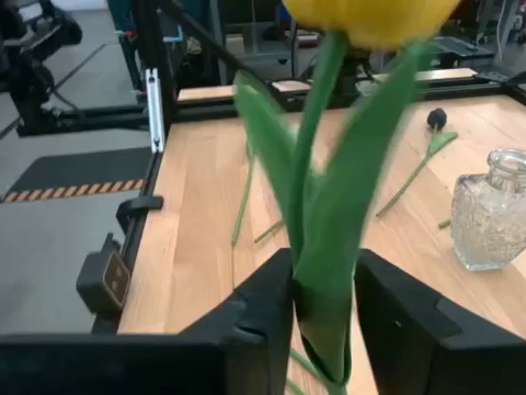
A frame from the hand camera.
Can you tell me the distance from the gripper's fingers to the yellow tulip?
68 millimeters
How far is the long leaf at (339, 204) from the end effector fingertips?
38 millimeters
